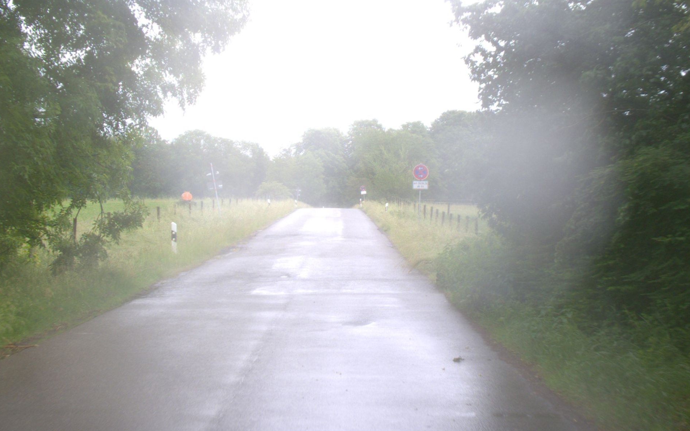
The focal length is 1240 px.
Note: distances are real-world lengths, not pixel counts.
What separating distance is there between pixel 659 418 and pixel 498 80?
19.8ft

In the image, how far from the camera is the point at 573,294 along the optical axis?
13.3 metres

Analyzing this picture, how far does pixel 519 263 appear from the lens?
623 inches

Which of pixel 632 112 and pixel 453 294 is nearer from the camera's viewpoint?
pixel 632 112

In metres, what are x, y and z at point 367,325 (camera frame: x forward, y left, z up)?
(15.03, -0.28, -1.32)

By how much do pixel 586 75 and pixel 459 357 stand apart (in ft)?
11.2

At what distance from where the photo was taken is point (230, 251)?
114 feet

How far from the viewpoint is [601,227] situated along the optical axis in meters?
12.0

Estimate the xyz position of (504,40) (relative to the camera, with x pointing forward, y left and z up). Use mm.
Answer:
(13182, -1697, 1848)

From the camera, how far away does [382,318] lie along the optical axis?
16.0m

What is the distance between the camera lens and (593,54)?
1382 cm

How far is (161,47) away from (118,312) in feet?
13.9

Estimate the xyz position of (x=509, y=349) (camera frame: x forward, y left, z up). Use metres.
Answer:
(12.79, -1.70, -1.37)

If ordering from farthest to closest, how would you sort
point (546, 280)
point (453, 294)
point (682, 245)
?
1. point (453, 294)
2. point (546, 280)
3. point (682, 245)

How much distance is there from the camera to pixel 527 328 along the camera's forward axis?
41.2 ft

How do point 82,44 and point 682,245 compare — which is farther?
point 82,44

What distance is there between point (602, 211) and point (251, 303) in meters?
6.16

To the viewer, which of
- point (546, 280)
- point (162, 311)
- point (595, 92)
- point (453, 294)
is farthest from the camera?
point (453, 294)

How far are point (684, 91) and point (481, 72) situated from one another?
2.14 metres

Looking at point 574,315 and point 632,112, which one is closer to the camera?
point 574,315

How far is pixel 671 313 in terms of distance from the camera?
442 inches

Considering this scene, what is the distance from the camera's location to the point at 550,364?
10915 mm

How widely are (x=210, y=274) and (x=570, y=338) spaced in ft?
50.2
